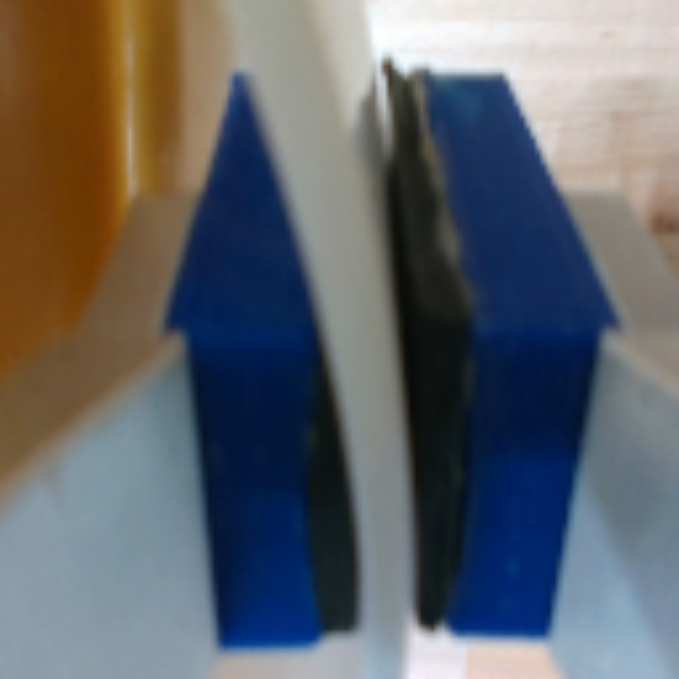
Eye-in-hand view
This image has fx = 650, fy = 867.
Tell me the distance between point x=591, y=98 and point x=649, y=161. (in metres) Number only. 0.029
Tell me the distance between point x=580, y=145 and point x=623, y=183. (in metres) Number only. 0.020
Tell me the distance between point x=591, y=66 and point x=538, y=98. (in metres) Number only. 0.018
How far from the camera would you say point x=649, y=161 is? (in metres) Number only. 0.234
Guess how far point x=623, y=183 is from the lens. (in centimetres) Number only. 23.7
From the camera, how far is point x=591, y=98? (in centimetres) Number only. 22.6
